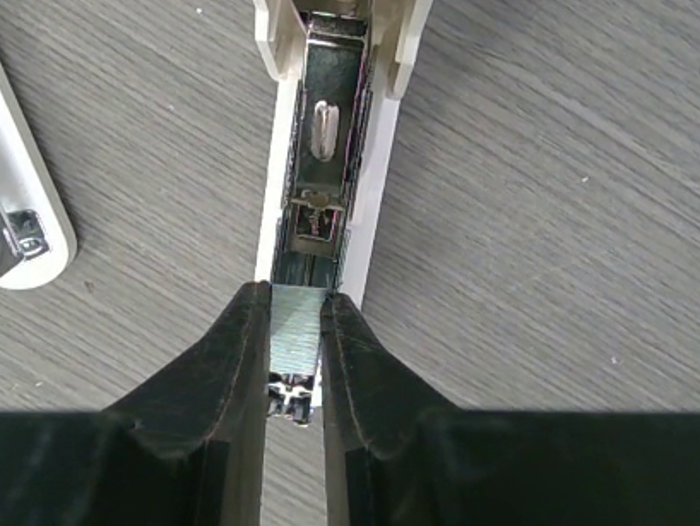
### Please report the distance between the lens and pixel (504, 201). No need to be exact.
Roughly 7 inches

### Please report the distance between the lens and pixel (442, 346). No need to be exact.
Roughly 8 inches

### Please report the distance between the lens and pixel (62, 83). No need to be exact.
Roughly 7 inches

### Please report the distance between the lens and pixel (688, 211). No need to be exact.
Roughly 7 inches

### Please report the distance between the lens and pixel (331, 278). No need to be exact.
Roughly 6 inches

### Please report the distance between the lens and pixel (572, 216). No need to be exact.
Roughly 7 inches

